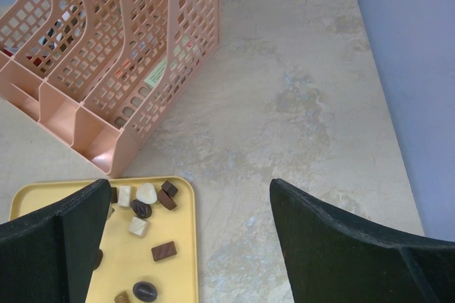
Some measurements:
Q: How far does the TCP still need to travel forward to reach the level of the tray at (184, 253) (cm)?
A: The tray at (184, 253): 6.2 centimetres.
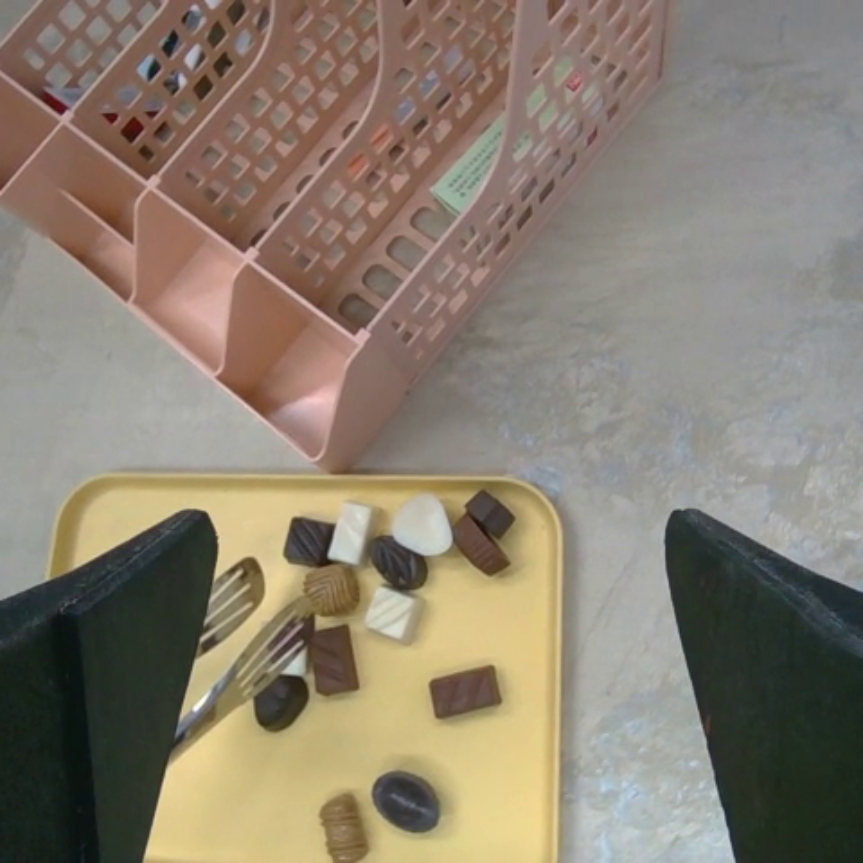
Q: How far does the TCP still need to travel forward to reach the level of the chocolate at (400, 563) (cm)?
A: The chocolate at (400, 563): 13.1 centimetres.
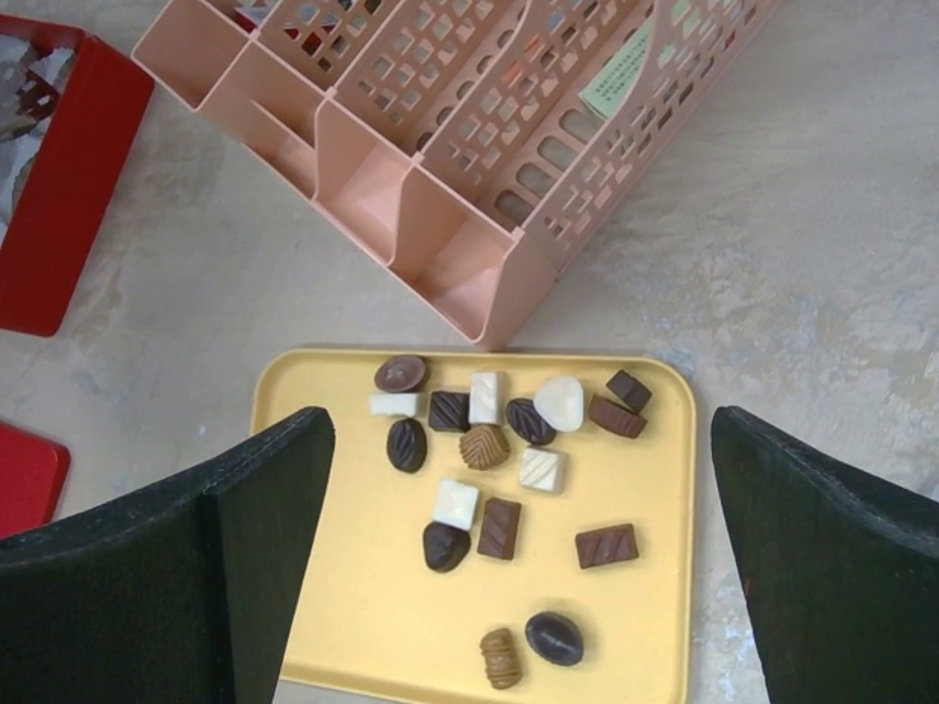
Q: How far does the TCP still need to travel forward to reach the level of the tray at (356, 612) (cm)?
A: The tray at (356, 612): 5.5 centimetres.
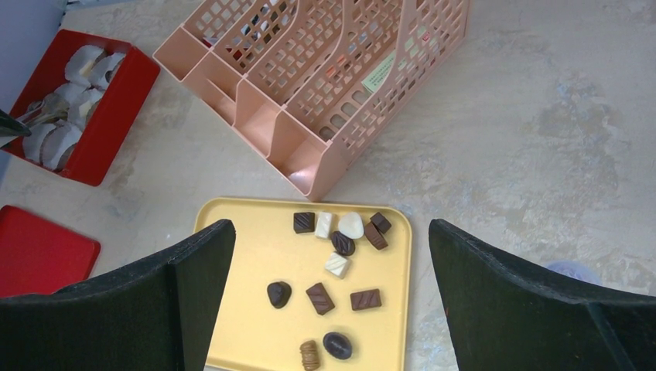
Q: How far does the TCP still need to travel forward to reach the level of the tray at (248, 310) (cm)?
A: The tray at (248, 310): 7.1 centimetres.
